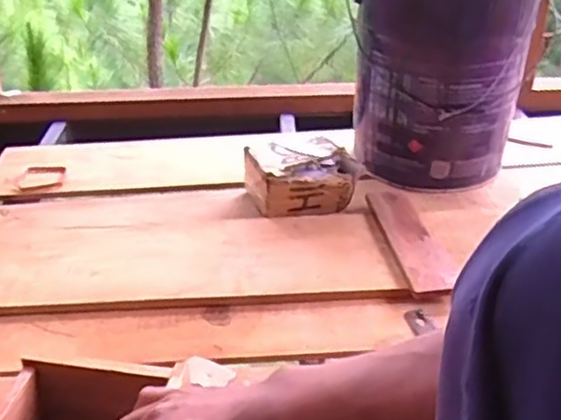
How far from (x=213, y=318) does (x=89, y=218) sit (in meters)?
0.31

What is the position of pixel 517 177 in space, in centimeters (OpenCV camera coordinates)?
(41.8, -5.7, 116.2)

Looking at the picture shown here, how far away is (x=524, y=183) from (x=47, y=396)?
0.86 m

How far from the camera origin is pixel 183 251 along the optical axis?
948 millimetres

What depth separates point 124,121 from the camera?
134.5 centimetres

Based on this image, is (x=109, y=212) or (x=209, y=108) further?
(x=209, y=108)

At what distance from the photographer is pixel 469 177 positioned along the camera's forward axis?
111.6cm

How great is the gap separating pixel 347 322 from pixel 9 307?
43.6 cm

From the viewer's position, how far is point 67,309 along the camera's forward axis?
841mm

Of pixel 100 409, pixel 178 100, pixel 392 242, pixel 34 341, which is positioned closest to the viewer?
pixel 100 409

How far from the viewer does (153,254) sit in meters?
0.94

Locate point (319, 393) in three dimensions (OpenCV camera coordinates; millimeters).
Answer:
(26, 124, 443)

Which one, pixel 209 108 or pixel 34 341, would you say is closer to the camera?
pixel 34 341

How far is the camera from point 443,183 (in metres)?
1.11

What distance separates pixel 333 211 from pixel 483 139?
0.28 m

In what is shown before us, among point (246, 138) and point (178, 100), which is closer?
point (246, 138)

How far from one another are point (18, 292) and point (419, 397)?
616 mm

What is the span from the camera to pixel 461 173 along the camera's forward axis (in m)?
1.10

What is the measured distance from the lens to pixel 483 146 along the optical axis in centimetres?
109.6

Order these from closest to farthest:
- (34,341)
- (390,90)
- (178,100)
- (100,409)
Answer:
(100,409)
(34,341)
(390,90)
(178,100)

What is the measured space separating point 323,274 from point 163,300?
0.721ft

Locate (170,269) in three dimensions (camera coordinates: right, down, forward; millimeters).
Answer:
(-154, 84, 915)

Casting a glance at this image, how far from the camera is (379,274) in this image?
0.90 metres
